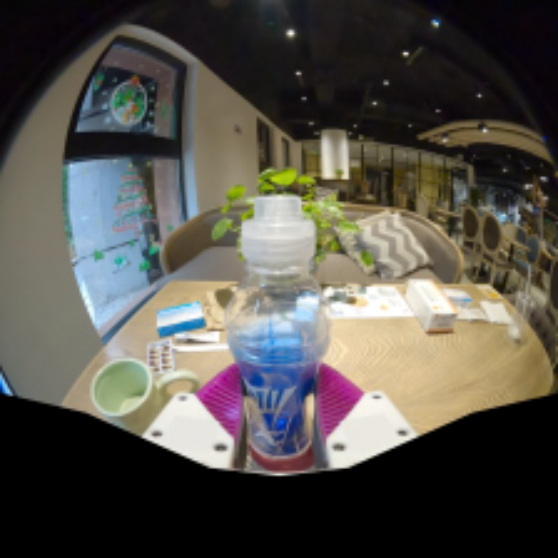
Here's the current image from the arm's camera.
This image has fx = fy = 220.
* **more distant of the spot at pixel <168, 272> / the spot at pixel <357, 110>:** the spot at pixel <357, 110>
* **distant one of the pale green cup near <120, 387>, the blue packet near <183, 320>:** the blue packet
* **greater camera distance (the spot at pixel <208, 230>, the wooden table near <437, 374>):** the spot at pixel <208, 230>
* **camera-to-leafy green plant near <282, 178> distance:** 388 millimetres
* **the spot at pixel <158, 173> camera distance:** 1262 millimetres
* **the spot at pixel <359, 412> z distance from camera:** 80 millimetres
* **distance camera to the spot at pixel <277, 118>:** 3862 millimetres
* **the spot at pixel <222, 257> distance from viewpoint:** 1358 millimetres
